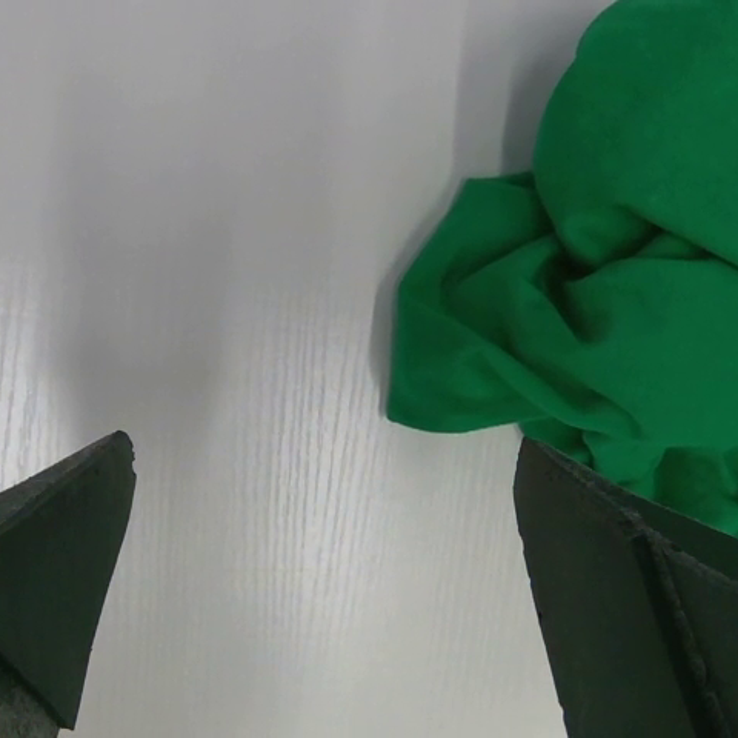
The green cloth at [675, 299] lies to the gripper's right.
Looking down the gripper's axis, the fingertips are behind the green cloth by 9 centimetres.
